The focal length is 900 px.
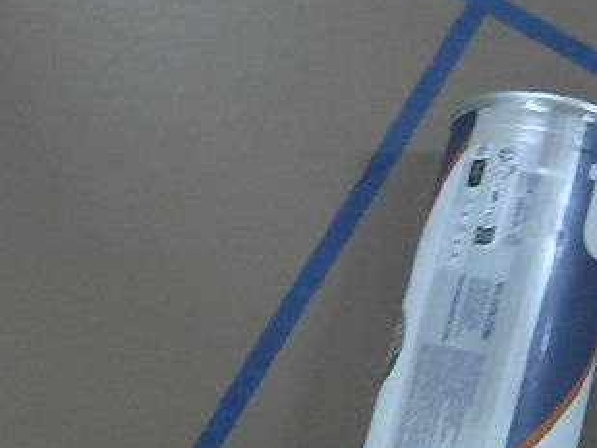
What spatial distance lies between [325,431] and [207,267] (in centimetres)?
8.6

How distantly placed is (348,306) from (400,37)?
122mm

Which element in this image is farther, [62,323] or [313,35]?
[313,35]

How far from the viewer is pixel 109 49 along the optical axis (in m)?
0.406

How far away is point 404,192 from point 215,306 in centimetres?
9.5

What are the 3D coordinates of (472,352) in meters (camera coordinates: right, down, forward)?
(0.061, 0.045, 0.309)

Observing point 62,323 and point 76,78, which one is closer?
point 62,323

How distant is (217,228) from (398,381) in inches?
4.40

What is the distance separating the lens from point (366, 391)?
36.9 centimetres

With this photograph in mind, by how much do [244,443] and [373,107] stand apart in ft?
0.509

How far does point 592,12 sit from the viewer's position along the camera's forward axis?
405 millimetres

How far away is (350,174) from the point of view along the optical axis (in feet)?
1.283

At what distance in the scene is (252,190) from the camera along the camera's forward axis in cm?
39.0

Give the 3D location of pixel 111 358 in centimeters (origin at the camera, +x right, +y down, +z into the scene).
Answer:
(-7.9, 5.7, 37.5)

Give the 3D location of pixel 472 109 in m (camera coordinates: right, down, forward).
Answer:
(0.064, -0.042, 0.338)

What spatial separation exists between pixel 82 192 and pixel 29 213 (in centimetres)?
2.4

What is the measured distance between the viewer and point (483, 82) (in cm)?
39.9

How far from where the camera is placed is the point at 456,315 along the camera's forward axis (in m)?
0.314

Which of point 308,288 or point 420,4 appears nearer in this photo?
point 308,288

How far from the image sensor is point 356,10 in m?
0.408

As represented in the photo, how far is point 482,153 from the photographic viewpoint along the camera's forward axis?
327 millimetres
